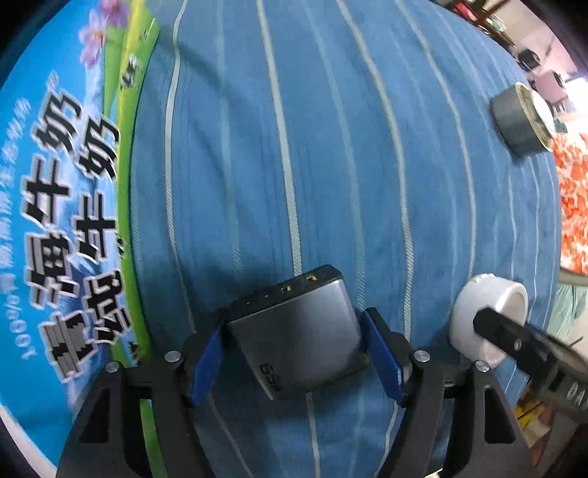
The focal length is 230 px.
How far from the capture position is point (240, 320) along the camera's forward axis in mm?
88

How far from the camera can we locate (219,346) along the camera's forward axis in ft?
0.28

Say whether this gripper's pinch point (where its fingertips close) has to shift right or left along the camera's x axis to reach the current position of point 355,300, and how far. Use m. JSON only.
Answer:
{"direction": "right", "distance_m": 0.030}

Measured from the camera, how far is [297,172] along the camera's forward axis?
0.10 meters

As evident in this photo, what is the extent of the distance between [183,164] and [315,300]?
0.284 ft

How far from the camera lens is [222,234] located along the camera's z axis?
98 mm

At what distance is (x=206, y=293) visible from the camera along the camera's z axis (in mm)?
101

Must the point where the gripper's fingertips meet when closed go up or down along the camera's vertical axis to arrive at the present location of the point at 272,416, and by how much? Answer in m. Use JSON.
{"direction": "down", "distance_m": 0.068}

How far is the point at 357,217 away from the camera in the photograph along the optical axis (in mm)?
101

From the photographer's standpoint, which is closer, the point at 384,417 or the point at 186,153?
the point at 186,153

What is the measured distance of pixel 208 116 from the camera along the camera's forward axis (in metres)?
0.09

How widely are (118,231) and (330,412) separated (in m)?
0.16

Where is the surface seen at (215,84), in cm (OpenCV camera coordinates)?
(-4.1, -8.6, 8.9)

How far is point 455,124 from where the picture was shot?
0.326 ft

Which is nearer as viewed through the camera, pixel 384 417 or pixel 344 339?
pixel 344 339

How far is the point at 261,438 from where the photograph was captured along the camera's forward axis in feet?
0.37

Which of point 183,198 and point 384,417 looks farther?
point 384,417

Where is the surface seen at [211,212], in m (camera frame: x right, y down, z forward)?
(-0.038, -0.017, 0.097)

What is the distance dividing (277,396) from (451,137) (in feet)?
0.56

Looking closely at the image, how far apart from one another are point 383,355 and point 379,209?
66mm

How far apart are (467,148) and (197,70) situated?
16.8 cm

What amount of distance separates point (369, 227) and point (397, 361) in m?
0.06

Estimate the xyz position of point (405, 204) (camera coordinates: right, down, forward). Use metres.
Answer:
(0.056, -0.023, 0.102)

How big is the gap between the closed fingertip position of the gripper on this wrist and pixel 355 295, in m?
0.04

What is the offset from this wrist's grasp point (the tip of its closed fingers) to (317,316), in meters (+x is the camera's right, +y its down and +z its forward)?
(0.009, -0.008, -0.041)
